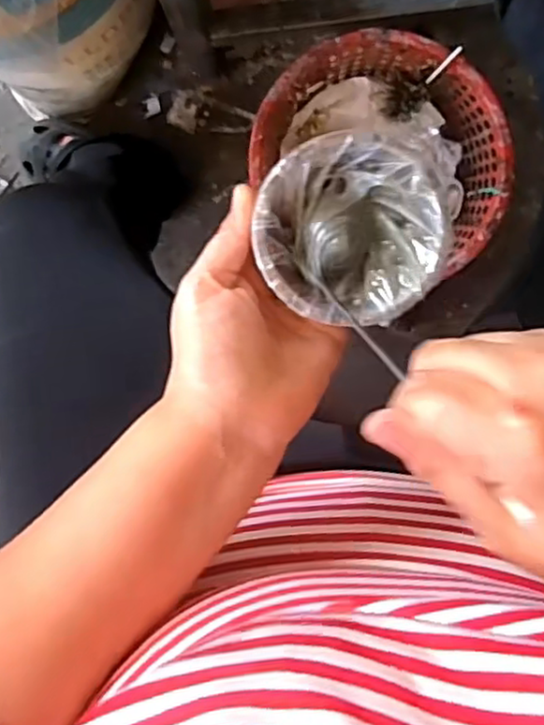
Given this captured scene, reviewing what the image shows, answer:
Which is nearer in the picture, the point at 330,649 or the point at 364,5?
the point at 330,649

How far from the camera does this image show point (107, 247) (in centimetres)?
55.2

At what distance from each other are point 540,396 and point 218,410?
0.137 meters

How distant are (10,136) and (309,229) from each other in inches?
32.83

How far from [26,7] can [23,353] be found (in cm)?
34.1

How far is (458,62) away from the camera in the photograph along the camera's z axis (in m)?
0.721

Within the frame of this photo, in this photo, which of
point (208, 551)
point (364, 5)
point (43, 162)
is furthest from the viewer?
point (43, 162)

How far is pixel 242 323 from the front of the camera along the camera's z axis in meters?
0.304

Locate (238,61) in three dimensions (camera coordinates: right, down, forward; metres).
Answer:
(-0.048, -0.441, 0.949)

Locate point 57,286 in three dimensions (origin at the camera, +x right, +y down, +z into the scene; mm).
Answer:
(-172, -62, 541)

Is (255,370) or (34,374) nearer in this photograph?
(255,370)

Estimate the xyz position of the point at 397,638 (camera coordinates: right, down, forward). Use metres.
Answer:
(0.038, 0.082, 0.235)

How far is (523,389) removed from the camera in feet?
0.699

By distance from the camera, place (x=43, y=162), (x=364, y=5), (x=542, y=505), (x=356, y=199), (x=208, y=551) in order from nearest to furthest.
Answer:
(x=542, y=505) → (x=356, y=199) → (x=208, y=551) → (x=364, y=5) → (x=43, y=162)

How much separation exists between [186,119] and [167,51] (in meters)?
0.107

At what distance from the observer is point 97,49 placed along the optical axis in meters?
0.807

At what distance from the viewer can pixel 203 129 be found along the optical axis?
998 millimetres

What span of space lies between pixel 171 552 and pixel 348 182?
18.0 cm

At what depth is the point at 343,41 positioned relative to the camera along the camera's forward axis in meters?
0.719

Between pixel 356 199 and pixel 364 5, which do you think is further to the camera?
pixel 364 5

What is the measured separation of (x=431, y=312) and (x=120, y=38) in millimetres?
559

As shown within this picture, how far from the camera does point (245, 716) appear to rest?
207 mm

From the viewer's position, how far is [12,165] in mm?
985
